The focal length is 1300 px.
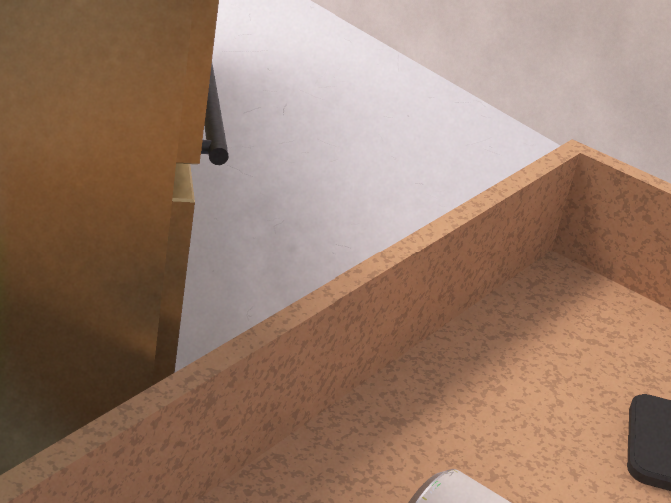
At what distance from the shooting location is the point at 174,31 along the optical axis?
0.47 m

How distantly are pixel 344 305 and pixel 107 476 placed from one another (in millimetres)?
158

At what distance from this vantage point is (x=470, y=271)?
741 mm

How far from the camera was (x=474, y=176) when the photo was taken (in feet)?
3.00

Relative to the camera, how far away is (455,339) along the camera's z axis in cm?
73.6

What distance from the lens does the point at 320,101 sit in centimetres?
97.8

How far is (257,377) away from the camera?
1.930ft

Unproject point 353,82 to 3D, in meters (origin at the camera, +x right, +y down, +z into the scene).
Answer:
(0.014, -0.132, 1.016)

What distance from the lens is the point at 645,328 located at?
0.78 m

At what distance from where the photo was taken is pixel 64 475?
496mm

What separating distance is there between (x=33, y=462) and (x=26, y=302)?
6.8 cm

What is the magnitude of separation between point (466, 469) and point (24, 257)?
0.824ft

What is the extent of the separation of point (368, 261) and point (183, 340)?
11.7cm

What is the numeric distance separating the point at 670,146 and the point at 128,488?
0.52 m

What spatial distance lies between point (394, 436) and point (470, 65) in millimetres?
449

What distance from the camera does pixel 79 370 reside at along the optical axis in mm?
547

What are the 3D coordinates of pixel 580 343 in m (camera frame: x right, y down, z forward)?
(0.142, 0.053, 0.752)

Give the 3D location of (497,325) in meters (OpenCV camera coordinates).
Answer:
(0.094, 0.043, 0.754)
